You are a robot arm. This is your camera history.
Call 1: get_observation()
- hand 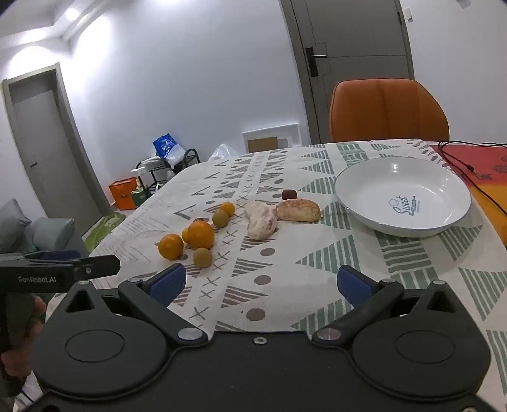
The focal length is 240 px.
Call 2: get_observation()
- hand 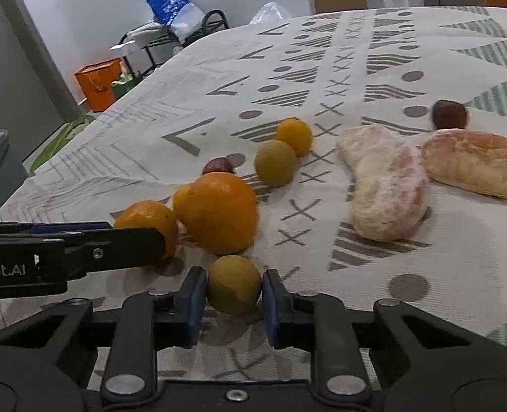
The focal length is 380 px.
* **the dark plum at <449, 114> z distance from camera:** 20.9 centimetres
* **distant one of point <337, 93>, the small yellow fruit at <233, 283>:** point <337, 93>
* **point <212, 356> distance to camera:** 15.7 centimetres
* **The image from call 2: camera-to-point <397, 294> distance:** 15.4 centimetres
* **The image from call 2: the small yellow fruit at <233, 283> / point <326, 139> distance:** 15.2 centimetres
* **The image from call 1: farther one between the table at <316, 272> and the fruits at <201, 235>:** the fruits
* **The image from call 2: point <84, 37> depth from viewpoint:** 225.2 centimetres
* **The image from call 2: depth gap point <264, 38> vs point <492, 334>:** 32.6 centimetres
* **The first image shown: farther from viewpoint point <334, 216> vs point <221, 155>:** point <221, 155>
